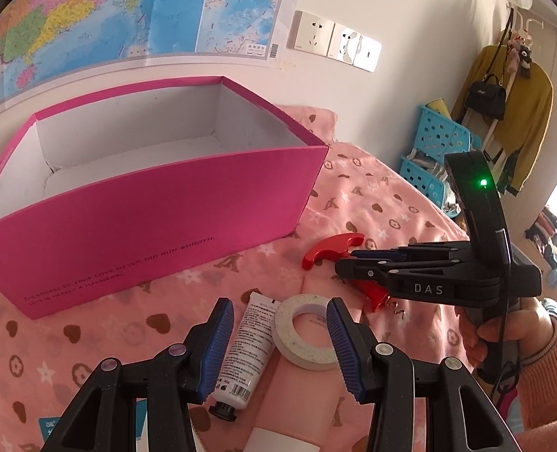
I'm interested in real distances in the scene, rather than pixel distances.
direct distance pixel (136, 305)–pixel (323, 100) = 51.7 centimetres
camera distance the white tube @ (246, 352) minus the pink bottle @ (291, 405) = 2.8 centimetres
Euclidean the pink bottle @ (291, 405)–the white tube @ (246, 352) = 4.5 centimetres
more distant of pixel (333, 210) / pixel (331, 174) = pixel (331, 174)
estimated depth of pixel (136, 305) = 16.0 centimetres
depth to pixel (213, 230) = 18.3 centimetres
